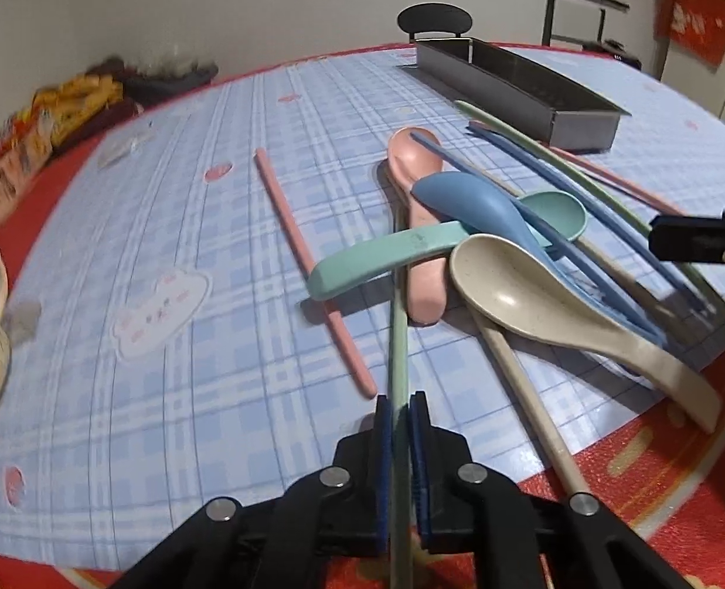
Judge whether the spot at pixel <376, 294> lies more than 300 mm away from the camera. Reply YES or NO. NO
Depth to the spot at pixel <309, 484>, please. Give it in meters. 0.074
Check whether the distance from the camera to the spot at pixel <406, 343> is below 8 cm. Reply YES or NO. NO
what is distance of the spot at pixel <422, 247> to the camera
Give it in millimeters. 151
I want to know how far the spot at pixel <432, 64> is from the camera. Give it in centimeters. 36.8
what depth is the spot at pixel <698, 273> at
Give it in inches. 4.9
